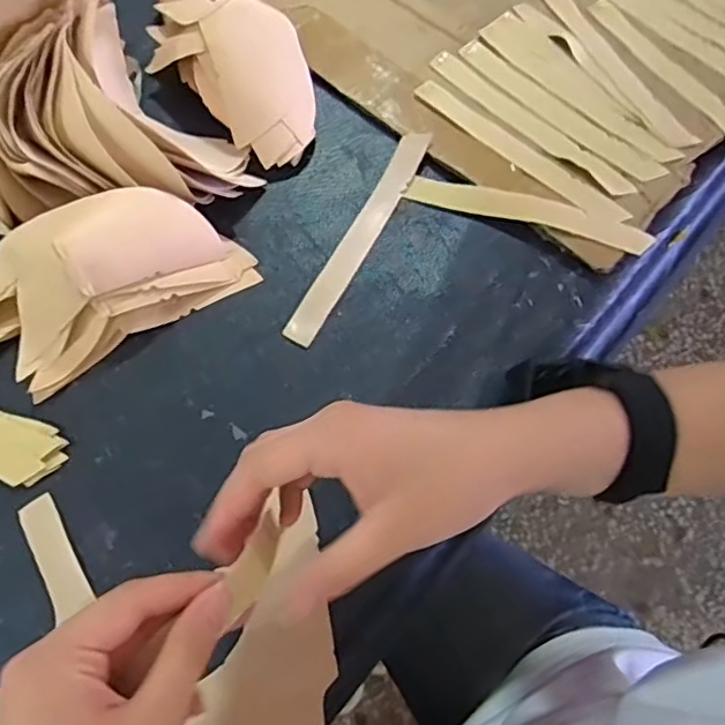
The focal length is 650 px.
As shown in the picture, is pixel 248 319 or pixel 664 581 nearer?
pixel 248 319

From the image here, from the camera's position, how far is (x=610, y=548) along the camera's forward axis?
1.12m

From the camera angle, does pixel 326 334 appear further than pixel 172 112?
No

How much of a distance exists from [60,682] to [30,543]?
0.530 ft

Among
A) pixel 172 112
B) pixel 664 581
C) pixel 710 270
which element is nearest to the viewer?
pixel 172 112

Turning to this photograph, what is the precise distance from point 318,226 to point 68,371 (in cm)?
18.3

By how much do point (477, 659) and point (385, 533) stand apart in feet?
1.03

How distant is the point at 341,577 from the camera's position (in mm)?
260

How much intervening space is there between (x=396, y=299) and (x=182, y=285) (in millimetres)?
135

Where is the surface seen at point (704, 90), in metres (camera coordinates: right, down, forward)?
(0.252, -0.200, 0.478)

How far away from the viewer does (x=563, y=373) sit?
0.35 metres

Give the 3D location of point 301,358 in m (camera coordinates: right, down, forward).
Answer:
(-0.038, -0.003, 0.402)

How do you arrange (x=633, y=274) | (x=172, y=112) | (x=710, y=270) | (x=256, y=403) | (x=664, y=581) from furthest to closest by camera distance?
(x=710, y=270) > (x=664, y=581) > (x=172, y=112) > (x=633, y=274) > (x=256, y=403)

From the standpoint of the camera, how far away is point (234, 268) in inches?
16.54

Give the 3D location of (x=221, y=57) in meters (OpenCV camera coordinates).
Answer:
(-0.094, -0.203, 0.432)

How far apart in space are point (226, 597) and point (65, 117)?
0.31 metres

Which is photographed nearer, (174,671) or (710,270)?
(174,671)

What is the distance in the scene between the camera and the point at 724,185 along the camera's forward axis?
18.93 inches

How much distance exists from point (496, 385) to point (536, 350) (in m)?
0.04

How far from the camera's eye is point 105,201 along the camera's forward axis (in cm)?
38.3

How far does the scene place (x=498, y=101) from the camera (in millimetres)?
474

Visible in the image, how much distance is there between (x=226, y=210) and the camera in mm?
438

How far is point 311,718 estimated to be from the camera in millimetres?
318
